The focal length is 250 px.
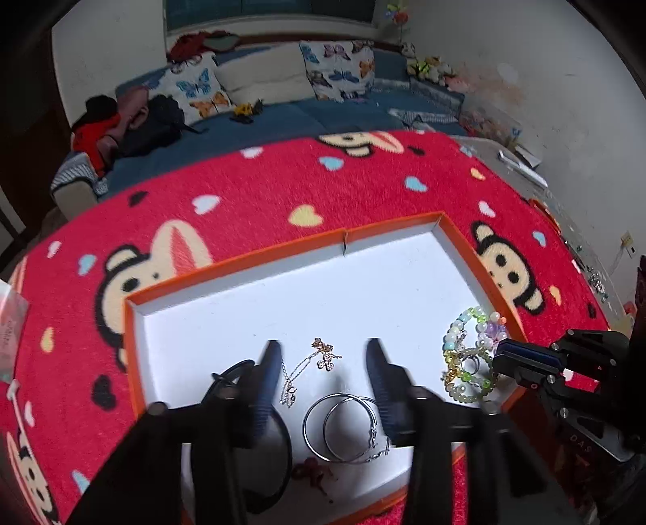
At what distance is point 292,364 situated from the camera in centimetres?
16.8

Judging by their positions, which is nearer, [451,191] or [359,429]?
[359,429]

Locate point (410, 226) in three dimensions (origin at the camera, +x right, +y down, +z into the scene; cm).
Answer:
(8.6, -5.3, 23.0)

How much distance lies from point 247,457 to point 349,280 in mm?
158

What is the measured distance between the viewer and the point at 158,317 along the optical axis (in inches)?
6.61

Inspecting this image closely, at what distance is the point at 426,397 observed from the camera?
7.4 cm

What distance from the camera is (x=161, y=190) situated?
25.1cm

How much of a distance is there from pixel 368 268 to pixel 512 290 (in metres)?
0.18

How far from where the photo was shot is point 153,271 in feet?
0.64

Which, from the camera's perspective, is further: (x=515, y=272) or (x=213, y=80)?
(x=213, y=80)

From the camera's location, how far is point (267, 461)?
0.414 feet

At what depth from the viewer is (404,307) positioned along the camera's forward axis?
0.20 metres

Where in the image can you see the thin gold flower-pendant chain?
(326, 362)

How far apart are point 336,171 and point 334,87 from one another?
153.9cm

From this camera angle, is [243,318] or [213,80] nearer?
[243,318]

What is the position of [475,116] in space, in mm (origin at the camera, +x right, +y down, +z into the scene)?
(1076, -1161, 1226)

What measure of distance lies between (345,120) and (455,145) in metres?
0.95

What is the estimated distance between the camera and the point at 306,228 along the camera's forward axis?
9.19 inches

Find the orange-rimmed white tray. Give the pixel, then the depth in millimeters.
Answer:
(388, 234), 226 millimeters
